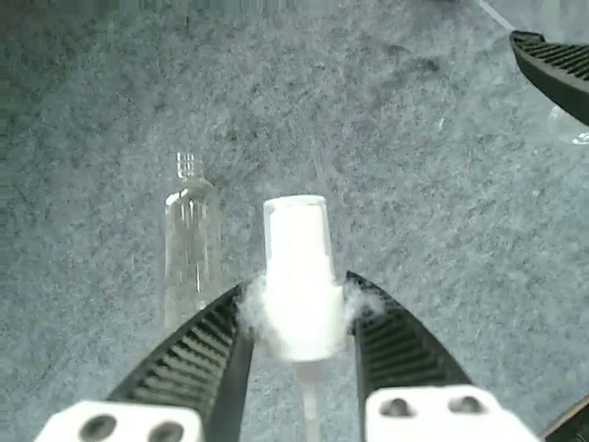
Camera distance of point (235, 301)? Answer in a sentence.
=> The depth is 4.5 inches.
Depth check: which is nearer the camera, point (470, 298) or point (110, 352)? Tell me briefly.
=> Looks like point (470, 298).
Depth of point (148, 315) from the viewer? Tell me briefly.
=> About 11.8 inches from the camera.
Give me the range from the camera to point (488, 239). Tell me briefly.
=> 10.1 inches, roughly.
